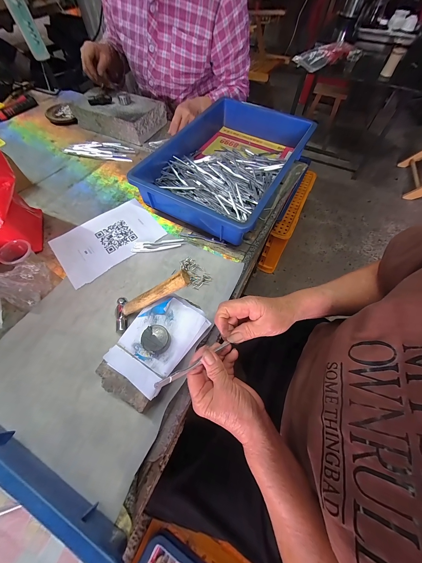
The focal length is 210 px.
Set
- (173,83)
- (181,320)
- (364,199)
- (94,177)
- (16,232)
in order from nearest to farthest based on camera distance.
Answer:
(181,320) → (16,232) → (94,177) → (173,83) → (364,199)

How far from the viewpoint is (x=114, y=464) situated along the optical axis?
10.72 inches

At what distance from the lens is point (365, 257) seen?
104.2cm

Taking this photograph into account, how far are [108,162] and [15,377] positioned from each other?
524 mm

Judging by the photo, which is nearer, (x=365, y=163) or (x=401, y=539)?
(x=401, y=539)

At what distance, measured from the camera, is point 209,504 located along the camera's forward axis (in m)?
0.307

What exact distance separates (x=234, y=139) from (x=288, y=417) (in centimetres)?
69.4

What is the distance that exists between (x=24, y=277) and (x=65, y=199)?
0.751 ft

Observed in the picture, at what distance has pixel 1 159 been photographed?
0.347m

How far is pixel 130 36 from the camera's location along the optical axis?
58.9 centimetres

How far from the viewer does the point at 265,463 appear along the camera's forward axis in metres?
0.221

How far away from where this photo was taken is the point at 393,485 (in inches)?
6.13

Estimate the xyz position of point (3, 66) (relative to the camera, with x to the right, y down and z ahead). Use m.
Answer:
(-1.172, -1.212, 1.189)

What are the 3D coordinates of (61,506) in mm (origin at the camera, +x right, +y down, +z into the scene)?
(-150, 226, 212)

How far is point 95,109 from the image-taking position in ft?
1.924

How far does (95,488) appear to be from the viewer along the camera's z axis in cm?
26.0

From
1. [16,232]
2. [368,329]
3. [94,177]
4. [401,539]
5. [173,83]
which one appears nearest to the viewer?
[401,539]

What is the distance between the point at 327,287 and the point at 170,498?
0.403m

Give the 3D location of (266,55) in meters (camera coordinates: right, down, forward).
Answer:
(0.355, -1.437, 1.340)

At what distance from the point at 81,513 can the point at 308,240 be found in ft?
3.918

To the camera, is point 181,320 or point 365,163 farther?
point 365,163

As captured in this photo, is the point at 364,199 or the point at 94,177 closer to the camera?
the point at 94,177

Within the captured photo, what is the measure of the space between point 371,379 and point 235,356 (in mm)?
144
